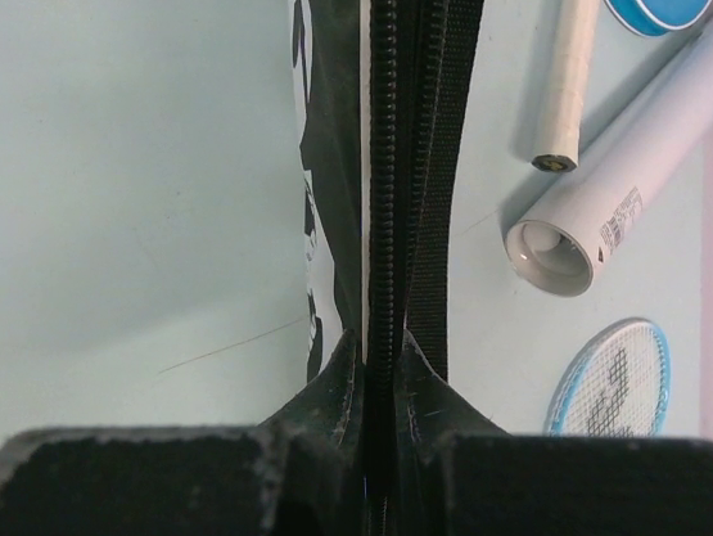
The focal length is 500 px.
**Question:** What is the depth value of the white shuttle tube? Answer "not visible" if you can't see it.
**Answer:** 34.4 centimeters

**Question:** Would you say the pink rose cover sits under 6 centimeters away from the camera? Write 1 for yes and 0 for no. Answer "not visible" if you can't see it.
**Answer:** not visible

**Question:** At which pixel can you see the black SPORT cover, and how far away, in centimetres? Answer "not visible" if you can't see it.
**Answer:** (384, 136), 9.8 centimeters

